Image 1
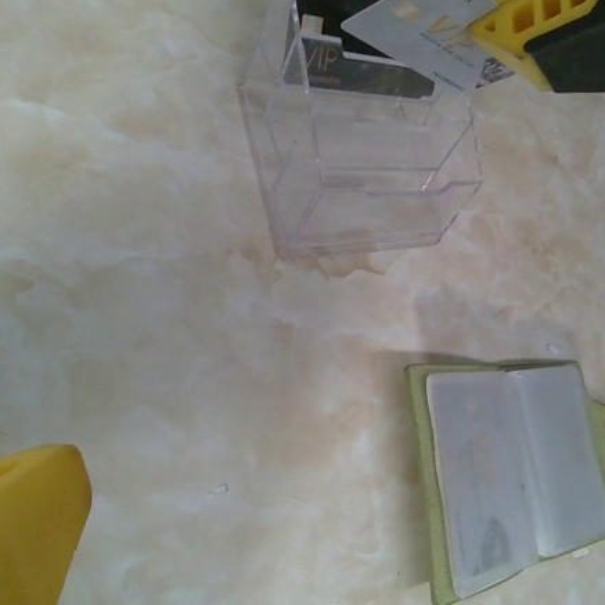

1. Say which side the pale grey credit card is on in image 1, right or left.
right
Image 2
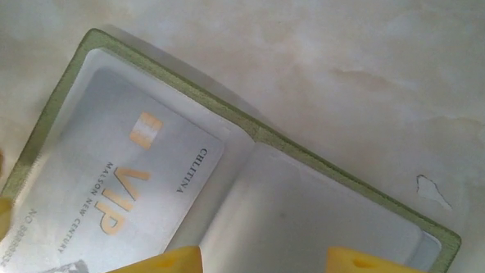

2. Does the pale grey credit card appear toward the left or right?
left
